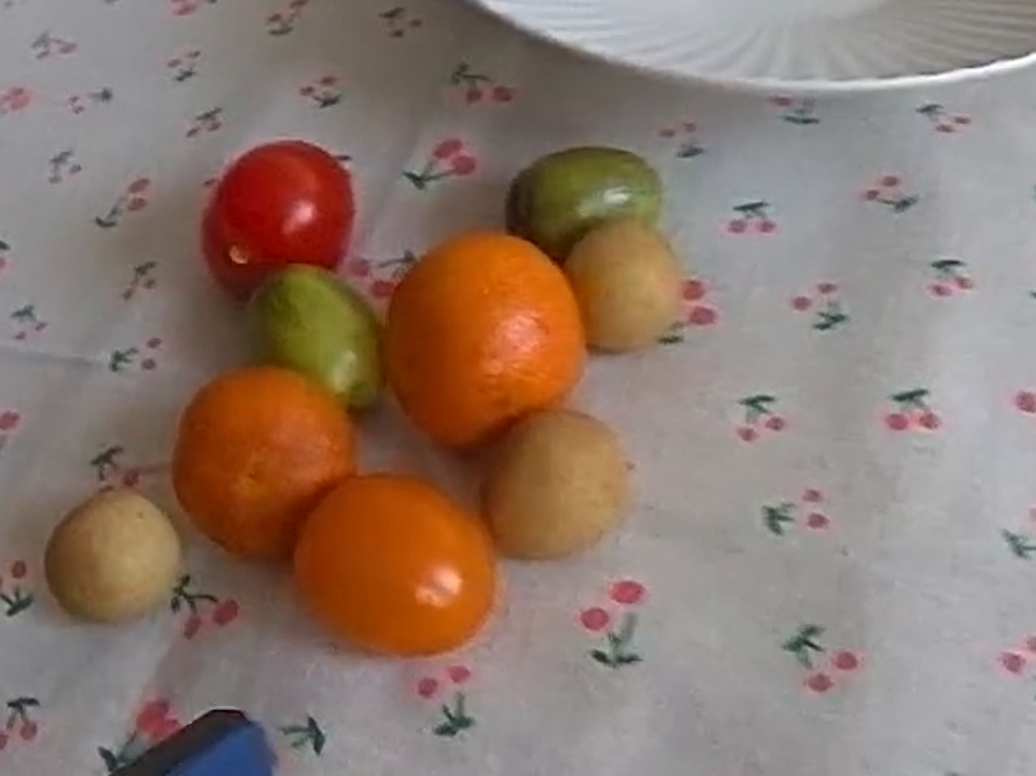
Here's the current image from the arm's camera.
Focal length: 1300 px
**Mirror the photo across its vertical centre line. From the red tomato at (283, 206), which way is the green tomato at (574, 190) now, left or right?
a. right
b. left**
b.

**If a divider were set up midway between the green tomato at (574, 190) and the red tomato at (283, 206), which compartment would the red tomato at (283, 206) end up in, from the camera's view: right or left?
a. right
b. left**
b.

